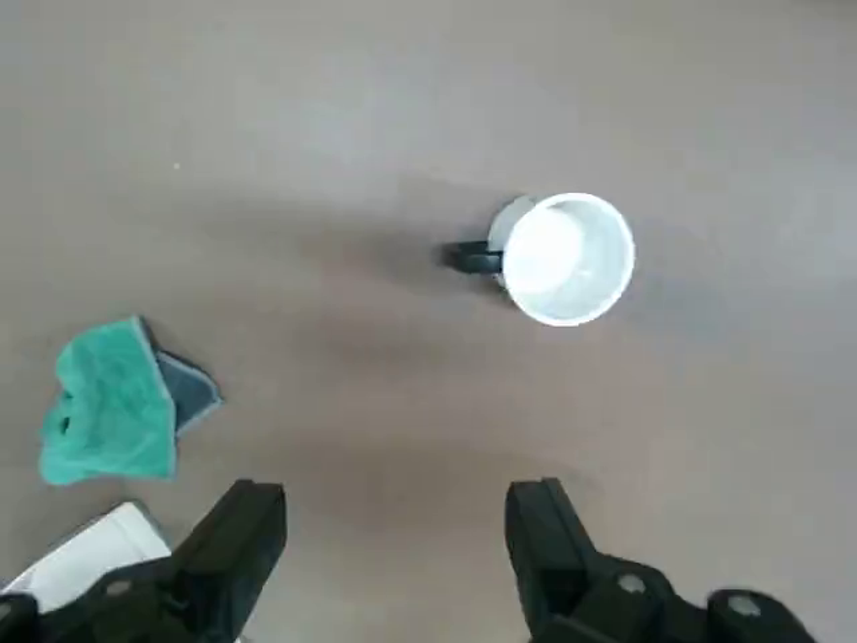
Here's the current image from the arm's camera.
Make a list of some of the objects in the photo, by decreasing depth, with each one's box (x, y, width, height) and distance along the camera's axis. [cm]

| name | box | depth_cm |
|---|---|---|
| white mug | [443, 193, 192, 134] | 44.2 |
| green cloth | [40, 317, 137, 168] | 41.5 |

